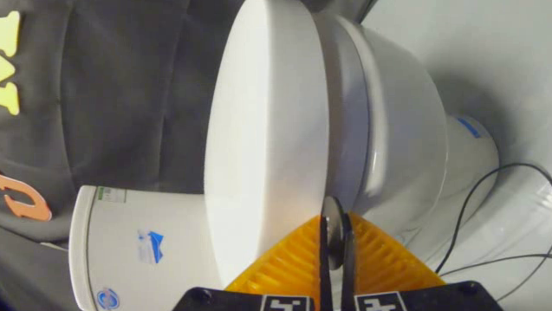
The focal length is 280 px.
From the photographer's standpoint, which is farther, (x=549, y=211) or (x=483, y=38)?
(x=483, y=38)

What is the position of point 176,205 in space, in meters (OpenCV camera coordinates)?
(-0.220, 0.132, 0.577)

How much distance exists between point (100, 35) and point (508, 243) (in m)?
1.27

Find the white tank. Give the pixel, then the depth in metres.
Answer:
[134, 260], 0.429 metres

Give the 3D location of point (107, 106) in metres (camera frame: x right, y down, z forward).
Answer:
(-0.632, -0.167, 0.877)

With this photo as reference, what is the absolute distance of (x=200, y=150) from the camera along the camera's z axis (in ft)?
3.79

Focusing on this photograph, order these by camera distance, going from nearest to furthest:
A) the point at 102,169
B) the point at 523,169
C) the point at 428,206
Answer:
1. the point at 428,206
2. the point at 523,169
3. the point at 102,169

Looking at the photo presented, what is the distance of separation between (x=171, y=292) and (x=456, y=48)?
840 mm

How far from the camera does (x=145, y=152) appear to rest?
41.25 inches

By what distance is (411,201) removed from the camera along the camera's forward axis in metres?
0.20

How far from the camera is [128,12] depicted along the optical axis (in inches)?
28.82

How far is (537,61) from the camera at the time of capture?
1.039 feet

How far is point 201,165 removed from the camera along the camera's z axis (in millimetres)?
1196

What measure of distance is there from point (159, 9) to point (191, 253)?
85.2 cm

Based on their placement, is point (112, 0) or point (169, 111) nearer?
point (112, 0)

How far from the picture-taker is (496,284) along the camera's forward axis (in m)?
0.34

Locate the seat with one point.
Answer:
(347, 121)

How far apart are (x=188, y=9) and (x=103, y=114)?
0.53 meters

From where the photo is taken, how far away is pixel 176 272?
0.44 m
